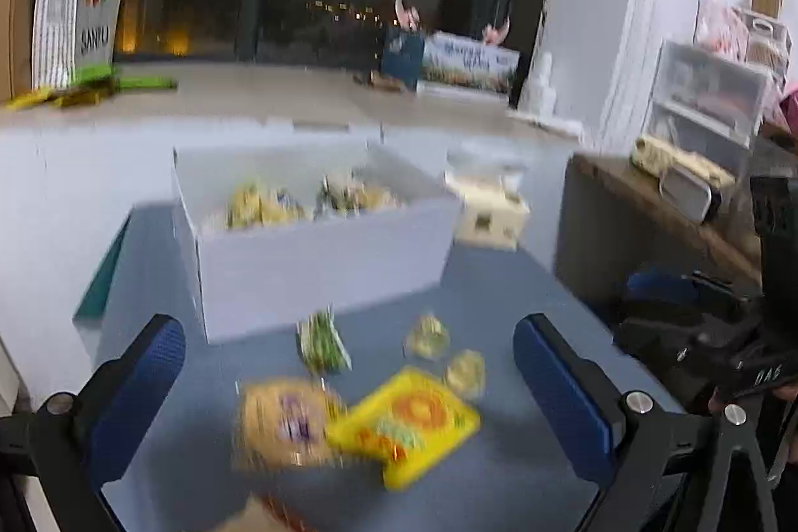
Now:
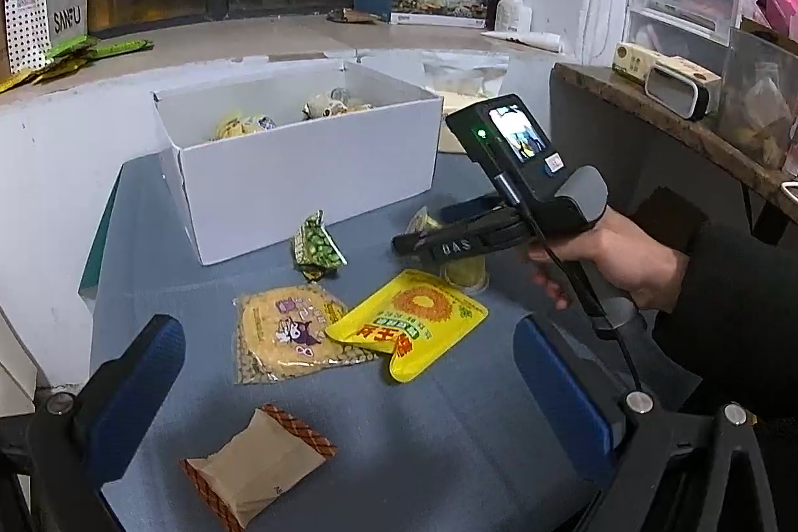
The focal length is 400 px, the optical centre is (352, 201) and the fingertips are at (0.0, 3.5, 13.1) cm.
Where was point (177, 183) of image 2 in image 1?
[189, 250]
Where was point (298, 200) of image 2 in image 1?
[309, 291]
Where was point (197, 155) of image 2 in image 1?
[215, 246]
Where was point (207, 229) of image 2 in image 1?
[215, 306]
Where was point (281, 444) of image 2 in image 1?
out of view
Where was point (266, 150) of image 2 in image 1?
[285, 244]
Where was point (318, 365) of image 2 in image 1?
[315, 464]
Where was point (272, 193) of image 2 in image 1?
[284, 282]
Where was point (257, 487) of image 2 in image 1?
out of view
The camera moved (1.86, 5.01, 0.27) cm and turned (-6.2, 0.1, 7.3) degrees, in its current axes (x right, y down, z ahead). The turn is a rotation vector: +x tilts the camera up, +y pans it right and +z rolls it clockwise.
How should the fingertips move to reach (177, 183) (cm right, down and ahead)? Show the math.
In image 1: (189, 250)
Lens distortion: too large to triangulate
Depth by eye ≈ 33.8 cm
Right of the camera ≈ -15.9 cm
Down from the camera ≈ -1.6 cm
Offset = (right, down, depth) - fingertips = (-15.9, -1.6, 33.8) - (0.0, 3.5, 13.1) = (-15.9, -5.1, 20.7) cm
If I closed now, would that point be between the fingertips? no
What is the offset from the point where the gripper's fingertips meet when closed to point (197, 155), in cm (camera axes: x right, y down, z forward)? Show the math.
In image 1: (215, 246)
Lens distortion: too large to triangulate
Depth by eye ≈ 29.6 cm
Right of the camera ≈ -12.2 cm
Down from the camera ≈ -3.6 cm
Offset = (right, down, depth) - fingertips = (-12.2, -3.6, 29.6) - (0.0, 3.5, 13.1) = (-12.2, -7.1, 16.5) cm
If I closed now, would that point be between the fingertips? no
